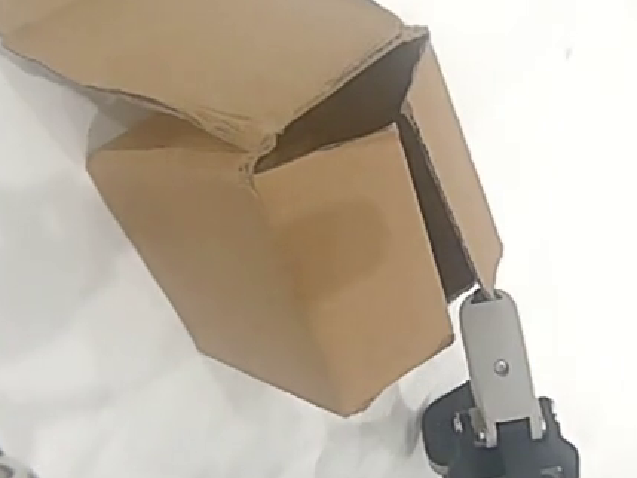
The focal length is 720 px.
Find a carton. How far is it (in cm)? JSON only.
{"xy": [294, 180], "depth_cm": 17.1}
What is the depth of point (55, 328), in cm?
22.0
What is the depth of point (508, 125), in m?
0.37
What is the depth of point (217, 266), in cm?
20.1
